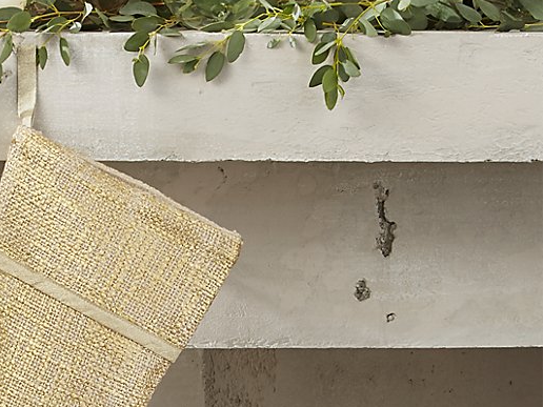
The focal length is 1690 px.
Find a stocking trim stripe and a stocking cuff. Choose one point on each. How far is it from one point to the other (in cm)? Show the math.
Stocking trim stripe: pixel (82, 305), depth ≈ 116.9 cm
Stocking cuff: pixel (106, 243), depth ≈ 117.1 cm
Gap across the image ≈ 4.6 cm
Depth gap = 117.1 − 116.9 = 0.2 cm
Straight-line distance = √(gap across the image² + depth gap²) = √(4.6² + 0.2²) = 4.6 cm
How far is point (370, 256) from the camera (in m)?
1.315
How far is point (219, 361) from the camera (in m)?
1.573
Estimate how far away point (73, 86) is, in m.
1.218
